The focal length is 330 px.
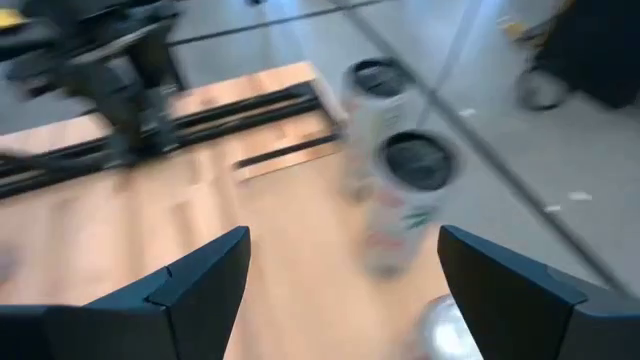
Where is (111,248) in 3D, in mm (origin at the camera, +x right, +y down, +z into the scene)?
(-334, 107, 522)

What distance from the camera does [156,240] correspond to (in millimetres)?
529

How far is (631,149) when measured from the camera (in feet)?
5.72

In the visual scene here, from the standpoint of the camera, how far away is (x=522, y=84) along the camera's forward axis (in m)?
2.02

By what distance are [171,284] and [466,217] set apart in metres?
1.61

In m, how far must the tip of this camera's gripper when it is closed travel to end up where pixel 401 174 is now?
0.12

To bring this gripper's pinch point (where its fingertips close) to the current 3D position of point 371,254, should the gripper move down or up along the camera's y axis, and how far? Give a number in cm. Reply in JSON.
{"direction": "down", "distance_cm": 4.9}

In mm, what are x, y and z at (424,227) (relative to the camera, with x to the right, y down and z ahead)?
(79, 33, 241)

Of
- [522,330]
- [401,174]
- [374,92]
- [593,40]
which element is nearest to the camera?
[522,330]

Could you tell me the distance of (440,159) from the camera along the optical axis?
229mm

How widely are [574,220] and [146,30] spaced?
71.11 inches

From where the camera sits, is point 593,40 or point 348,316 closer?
point 348,316

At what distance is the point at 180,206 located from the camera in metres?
0.57

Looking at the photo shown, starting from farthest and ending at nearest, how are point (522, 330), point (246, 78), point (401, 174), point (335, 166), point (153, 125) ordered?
1. point (246, 78)
2. point (153, 125)
3. point (335, 166)
4. point (401, 174)
5. point (522, 330)

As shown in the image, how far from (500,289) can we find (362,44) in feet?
8.64

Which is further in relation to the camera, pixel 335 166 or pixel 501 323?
pixel 335 166

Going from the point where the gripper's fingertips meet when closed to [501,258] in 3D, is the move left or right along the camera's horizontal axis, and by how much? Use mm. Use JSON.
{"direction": "right", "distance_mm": 35}

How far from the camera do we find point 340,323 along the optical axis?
30.9 centimetres

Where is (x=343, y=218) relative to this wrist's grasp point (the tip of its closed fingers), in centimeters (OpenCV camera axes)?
(1.9, 2.3, 26.9)

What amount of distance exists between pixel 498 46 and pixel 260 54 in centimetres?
177.2

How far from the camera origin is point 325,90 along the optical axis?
2.386ft

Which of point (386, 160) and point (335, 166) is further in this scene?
point (335, 166)

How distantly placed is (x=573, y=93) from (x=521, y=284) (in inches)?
102.04

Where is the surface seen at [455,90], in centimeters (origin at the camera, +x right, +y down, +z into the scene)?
(89.0, -59.4, 209.2)

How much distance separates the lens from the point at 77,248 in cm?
52.3

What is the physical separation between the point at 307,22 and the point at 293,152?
2.41 meters

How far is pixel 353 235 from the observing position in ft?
1.20
